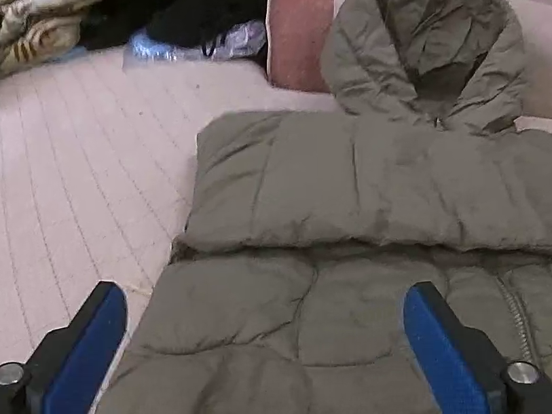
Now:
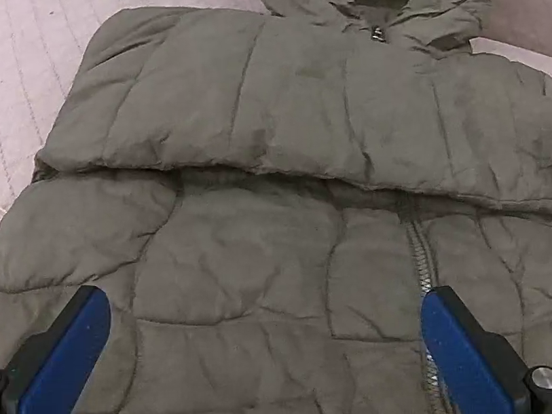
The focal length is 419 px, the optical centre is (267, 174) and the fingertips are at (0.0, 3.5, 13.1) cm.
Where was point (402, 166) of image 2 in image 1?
[487, 229]
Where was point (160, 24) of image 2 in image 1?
[266, 125]
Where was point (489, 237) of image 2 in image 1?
out of view
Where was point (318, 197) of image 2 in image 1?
[425, 261]
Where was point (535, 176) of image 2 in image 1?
out of view
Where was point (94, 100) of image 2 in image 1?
[230, 191]
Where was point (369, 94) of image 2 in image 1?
[452, 174]
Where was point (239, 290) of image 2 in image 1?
[386, 334]
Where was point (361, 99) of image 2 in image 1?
[447, 179]
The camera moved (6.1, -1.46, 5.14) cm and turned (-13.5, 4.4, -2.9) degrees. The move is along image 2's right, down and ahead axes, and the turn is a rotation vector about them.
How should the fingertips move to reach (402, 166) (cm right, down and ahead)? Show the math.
Same point in image 1: (487, 229)
Lens distortion: too large to triangulate
Estimated depth ≈ 24.4 cm
Right of the camera ≈ 8.2 cm
Down from the camera ≈ -0.5 cm
From the fingertips = (right, down, depth) - fingertips = (8.2, -0.5, 24.4) - (0.0, 3.5, 13.1) = (8.2, -4.0, 11.3) cm
If I closed now, would that point be between the fingertips? no
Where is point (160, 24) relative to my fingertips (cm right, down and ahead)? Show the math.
Same point in image 1: (266, 125)
Lens distortion: too large to triangulate
Estimated depth ≈ 30.8 cm
Right of the camera ≈ -8.4 cm
Down from the camera ≈ -11.8 cm
From the fingertips = (right, down, depth) - fingertips = (-8.4, -11.8, 30.8) - (0.0, 3.5, 13.1) = (-8.4, -15.3, 17.7) cm
If I closed now, would that point be between the fingertips? no
